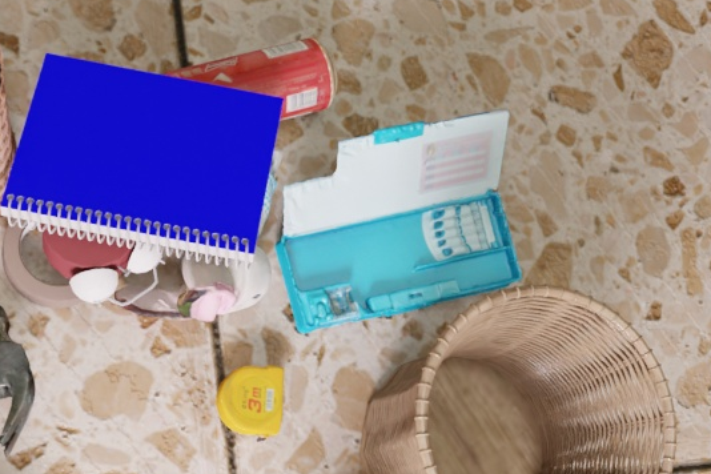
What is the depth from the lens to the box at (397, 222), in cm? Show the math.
Edge pixels: (275, 248), (501, 202)
True size across the view ≈ 21.5 cm
Size in pixels = √((501 - 275)² + (248 - 202)²) = 231 px
Focal length ≈ 1220 px
Depth = focal length · true size / size in pixels = 1220 · 21.5 / 231 = 113.5 cm
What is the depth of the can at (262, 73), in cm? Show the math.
Edge pixels: (170, 74), (317, 41)
True size across the view ≈ 13.7 cm
Size in pixels = √((317 - 170)² + (74 - 41)²) = 151 px
Depth = focal length · true size / size in pixels = 1220 · 13.7 / 151 = 110.7 cm
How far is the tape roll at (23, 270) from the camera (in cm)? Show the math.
Edge pixels: (5, 226), (71, 306)
True size across the view ≈ 9.2 cm
Size in pixels = √((71 - 5)² + (306 - 226)²) = 104 px
Depth = focal length · true size / size in pixels = 1220 · 9.2 / 104 = 107.9 cm
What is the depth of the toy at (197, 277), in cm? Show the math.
Edge pixels: (110, 303), (278, 183)
True size across the view ≈ 18.5 cm
Size in pixels = √((278 - 110)² + (303 - 183)²) = 206 px
Depth = focal length · true size / size in pixels = 1220 · 18.5 / 206 = 109.6 cm
